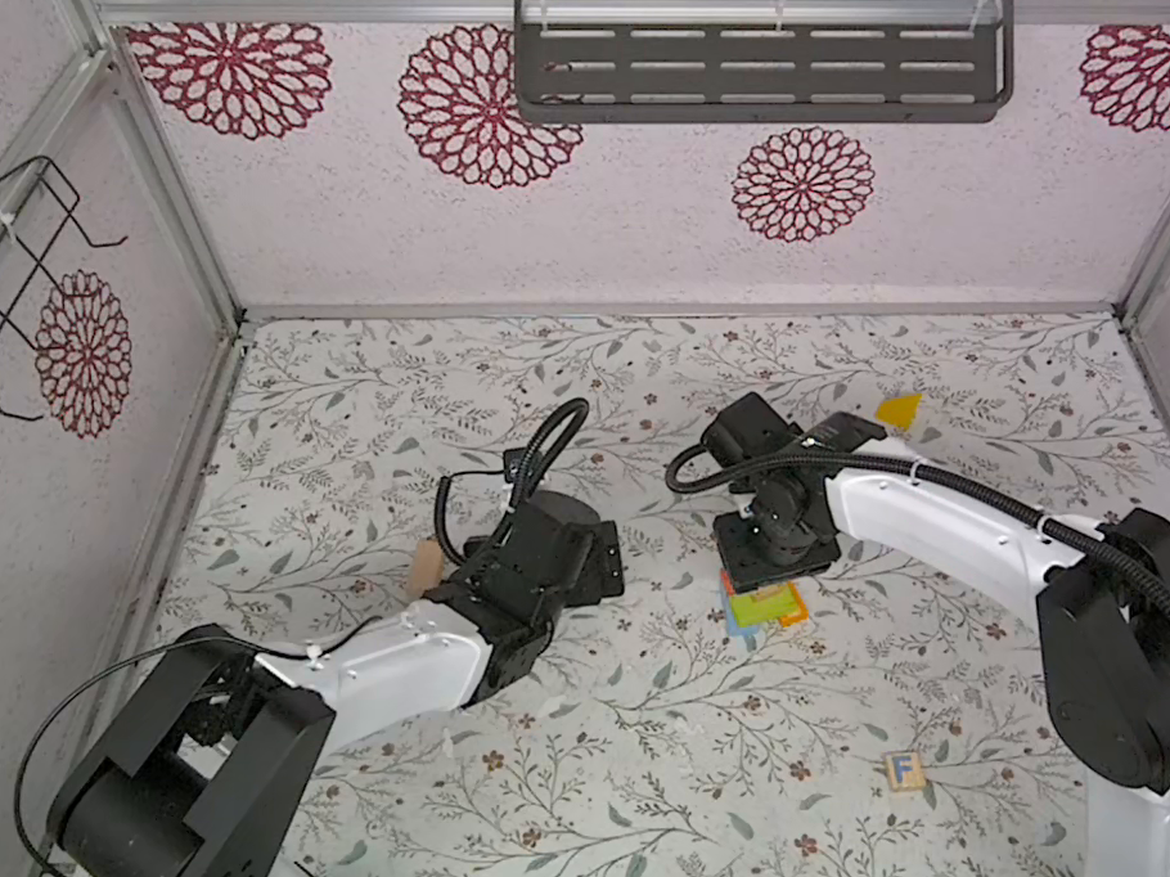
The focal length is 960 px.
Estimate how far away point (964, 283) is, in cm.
127.7
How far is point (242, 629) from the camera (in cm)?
95.6
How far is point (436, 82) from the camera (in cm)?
103.5
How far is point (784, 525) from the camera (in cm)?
70.6
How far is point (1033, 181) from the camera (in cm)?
114.4
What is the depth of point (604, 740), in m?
0.889
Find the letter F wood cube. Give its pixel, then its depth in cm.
(904, 772), 85.7 cm
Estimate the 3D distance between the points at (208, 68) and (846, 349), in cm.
79.7
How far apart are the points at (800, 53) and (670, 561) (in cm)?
53.5
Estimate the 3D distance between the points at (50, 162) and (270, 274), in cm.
39.0
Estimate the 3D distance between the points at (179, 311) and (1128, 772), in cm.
110.9
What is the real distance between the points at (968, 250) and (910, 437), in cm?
28.4
